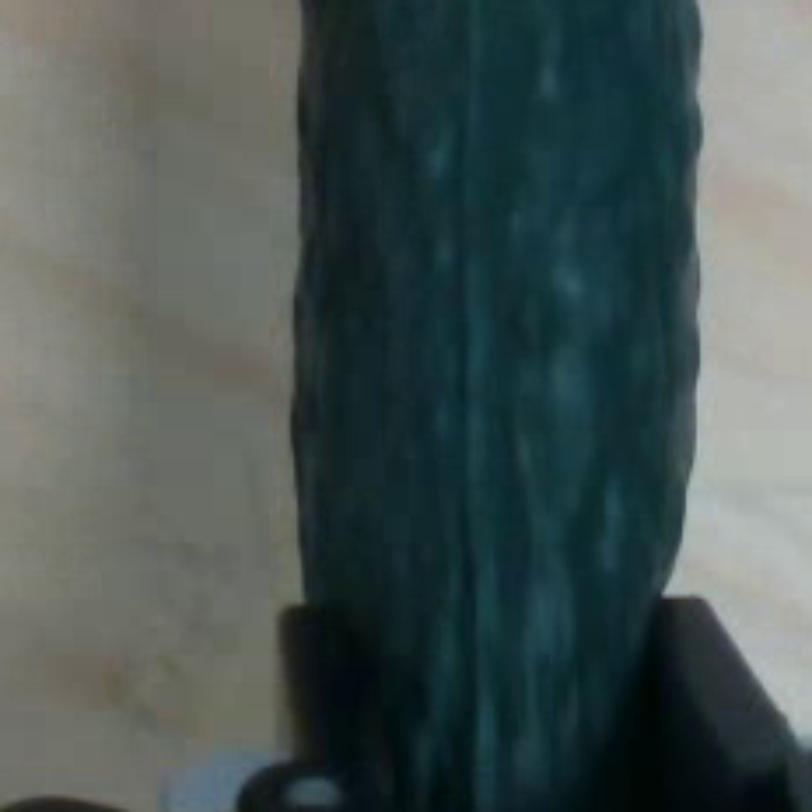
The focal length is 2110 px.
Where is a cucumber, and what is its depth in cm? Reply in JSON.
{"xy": [491, 278], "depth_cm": 17.6}
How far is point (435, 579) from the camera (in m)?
0.178
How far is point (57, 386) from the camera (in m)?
0.271
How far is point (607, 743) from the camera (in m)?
0.179
